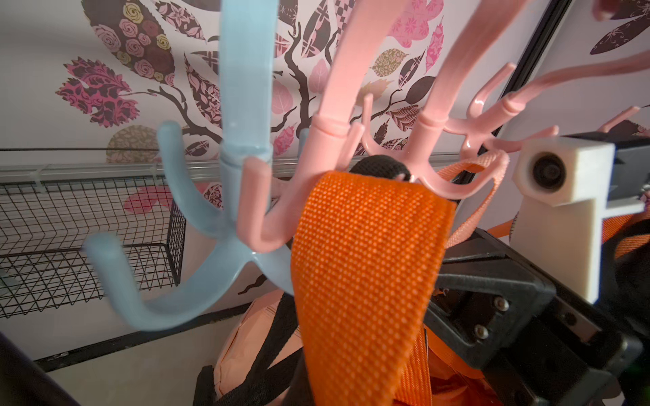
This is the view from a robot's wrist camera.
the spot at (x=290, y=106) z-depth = 437 millimeters
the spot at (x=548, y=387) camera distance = 124 millimeters
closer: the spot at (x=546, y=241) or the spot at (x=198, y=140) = the spot at (x=546, y=241)
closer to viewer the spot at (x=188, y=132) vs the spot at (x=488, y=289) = the spot at (x=488, y=289)
